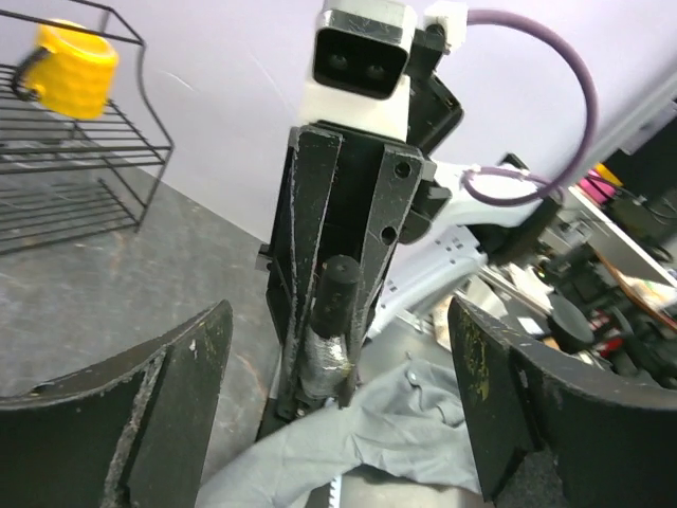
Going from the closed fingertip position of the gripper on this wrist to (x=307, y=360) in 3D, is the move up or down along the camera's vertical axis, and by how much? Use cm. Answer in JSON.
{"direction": "down", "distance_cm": 2.6}

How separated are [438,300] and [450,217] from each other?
550 millimetres

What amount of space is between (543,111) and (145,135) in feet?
2.34

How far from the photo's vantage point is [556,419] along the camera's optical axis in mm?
76

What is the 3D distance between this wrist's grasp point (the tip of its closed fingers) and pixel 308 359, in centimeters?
3.8

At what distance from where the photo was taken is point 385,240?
0.21 metres

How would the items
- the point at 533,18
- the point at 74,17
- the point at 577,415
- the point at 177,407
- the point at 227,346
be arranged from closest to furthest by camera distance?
the point at 577,415
the point at 177,407
the point at 227,346
the point at 533,18
the point at 74,17

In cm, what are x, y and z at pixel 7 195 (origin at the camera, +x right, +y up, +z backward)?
(-45.3, 8.1, -55.2)

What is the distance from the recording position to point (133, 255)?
0.61m

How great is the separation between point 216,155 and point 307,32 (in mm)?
277

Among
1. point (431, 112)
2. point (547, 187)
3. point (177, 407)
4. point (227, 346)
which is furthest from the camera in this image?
point (547, 187)

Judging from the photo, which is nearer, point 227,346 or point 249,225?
point 227,346

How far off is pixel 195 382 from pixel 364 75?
0.513 feet

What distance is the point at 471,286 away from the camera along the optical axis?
98.9 centimetres

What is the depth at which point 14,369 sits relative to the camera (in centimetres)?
42.4

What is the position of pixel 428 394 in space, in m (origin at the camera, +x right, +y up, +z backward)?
(0.145, -0.239, -0.713)

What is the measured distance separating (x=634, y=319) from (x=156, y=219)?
3810mm

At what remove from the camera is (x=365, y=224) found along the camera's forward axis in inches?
8.85

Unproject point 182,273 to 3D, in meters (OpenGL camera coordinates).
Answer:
(-0.253, -0.028, -0.645)

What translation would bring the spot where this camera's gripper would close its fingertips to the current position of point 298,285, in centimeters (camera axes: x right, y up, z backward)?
(-1.9, 0.5, -4.2)

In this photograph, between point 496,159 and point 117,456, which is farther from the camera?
point 496,159

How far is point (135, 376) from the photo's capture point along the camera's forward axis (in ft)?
0.27

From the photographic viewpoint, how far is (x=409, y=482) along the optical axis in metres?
0.62

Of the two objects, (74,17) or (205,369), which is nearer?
(205,369)

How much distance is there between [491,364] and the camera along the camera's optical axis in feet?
0.36

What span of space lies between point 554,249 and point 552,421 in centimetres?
102.2

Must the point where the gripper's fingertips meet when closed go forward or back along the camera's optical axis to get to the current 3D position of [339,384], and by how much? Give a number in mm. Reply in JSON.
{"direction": "forward", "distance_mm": 27}
